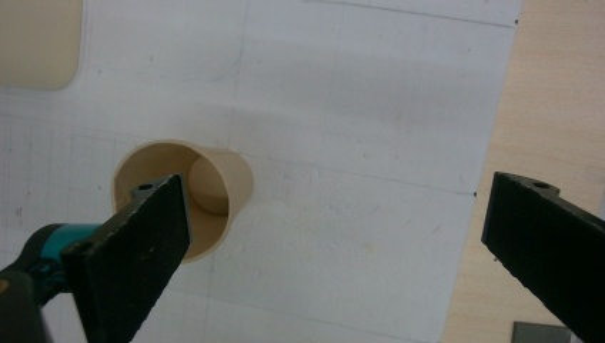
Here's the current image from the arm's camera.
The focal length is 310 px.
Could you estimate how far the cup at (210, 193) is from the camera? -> By my estimate, the cup at (210, 193) is 0.250 m from the camera.
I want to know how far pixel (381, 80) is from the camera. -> Pixel (381, 80) has a depth from the camera of 0.232 m.
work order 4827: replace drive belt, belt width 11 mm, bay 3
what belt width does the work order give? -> 11 mm
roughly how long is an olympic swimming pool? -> an olympic swimming pool is 50 metres long.
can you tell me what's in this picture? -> a beige cup sits on a white sheet over a light wooden surface, with two black gripper jaws reaching in from the sides.
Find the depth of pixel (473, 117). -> The distance from the camera to pixel (473, 117) comes out to 0.225 m.
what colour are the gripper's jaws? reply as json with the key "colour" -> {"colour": "black"}
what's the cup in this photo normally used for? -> a cup is normally used for holding drinks.
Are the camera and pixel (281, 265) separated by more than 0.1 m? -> Yes
